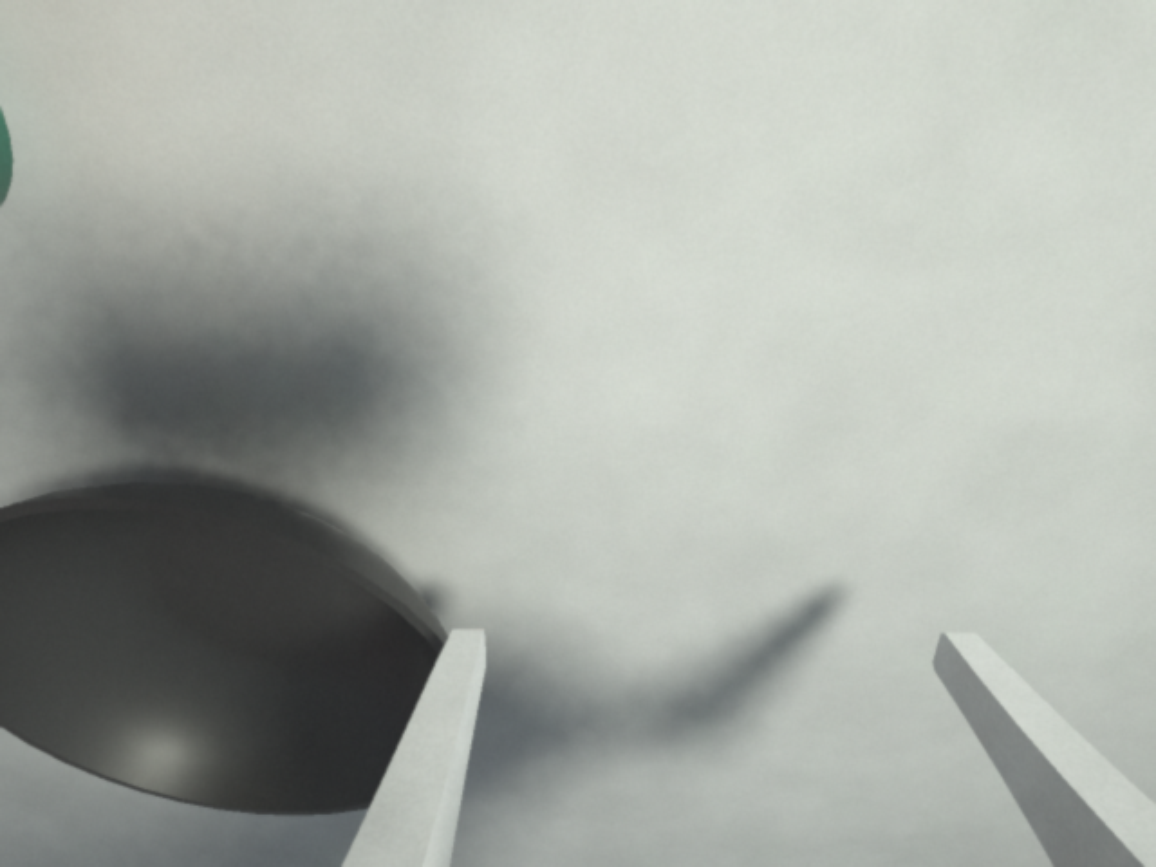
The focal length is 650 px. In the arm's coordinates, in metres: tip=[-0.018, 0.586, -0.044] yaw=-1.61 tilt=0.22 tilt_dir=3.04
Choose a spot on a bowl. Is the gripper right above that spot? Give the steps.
Bowl: pixel (208, 647)
Spot straight below the gripper: (691, 532)
Offset right in the image ≈ -0.145 m
Offset up in the image ≈ -0.050 m
Image right, in the arm's axes = (cos(yaw), sin(yaw)) = (cos(-1.61), sin(-1.61)) = (-0.039, -0.999)
Image up, in the arm's axes = (-sin(yaw), cos(yaw)) = (0.999, -0.039)
Move = offset right × image right + offset up × image up = -0.145 × (-0.039, -0.999) + (-0.050) × (0.999, -0.039) = (-0.044, 0.147) m
New position = tip + move = (-0.018, 0.586) + (-0.044, 0.147) = (-0.062, 0.733) m
Length of the move = √((-0.044)² + 0.147²) = 0.153 m
Lined up (within 0.02 m)? 0.153 ≥ 0.02, so no
